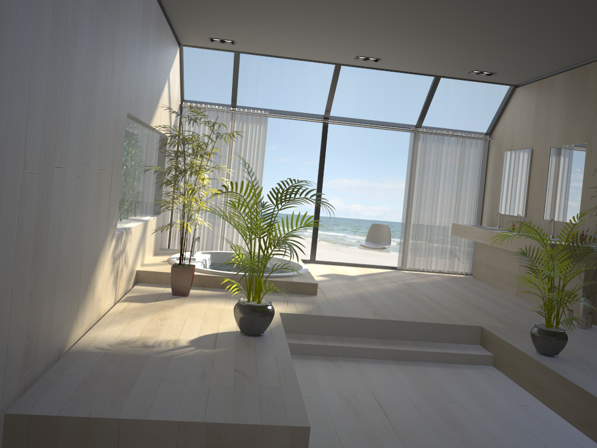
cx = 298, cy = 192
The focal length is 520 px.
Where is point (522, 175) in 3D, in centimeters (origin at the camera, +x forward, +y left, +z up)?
(670, -290, 23)

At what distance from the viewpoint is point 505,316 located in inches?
203

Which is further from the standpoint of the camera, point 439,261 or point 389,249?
point 389,249

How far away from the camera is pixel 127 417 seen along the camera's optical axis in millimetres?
2318

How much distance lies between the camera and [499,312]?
5.33 meters

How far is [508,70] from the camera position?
6.33 meters

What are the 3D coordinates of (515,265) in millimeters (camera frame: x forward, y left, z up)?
(6458, -2710, -902)

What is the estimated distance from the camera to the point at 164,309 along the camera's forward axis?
420cm

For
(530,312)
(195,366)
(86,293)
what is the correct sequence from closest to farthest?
(195,366) < (86,293) < (530,312)

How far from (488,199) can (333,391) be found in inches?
196

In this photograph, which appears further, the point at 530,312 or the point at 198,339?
the point at 530,312

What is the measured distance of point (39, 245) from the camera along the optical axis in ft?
8.30

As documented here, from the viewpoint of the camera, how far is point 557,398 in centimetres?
350

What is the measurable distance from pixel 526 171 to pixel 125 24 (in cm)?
514

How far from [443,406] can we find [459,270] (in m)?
4.46

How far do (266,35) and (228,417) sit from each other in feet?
14.5

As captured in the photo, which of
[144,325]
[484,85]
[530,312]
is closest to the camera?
[144,325]

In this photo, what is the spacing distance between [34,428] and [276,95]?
52.4ft

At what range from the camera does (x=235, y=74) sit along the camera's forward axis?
22.7 feet

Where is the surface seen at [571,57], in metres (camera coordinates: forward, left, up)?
(5.55, -2.93, 1.46)

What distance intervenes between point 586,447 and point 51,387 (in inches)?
118

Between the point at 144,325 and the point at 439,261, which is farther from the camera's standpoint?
the point at 439,261

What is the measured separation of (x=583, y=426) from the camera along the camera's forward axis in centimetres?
323
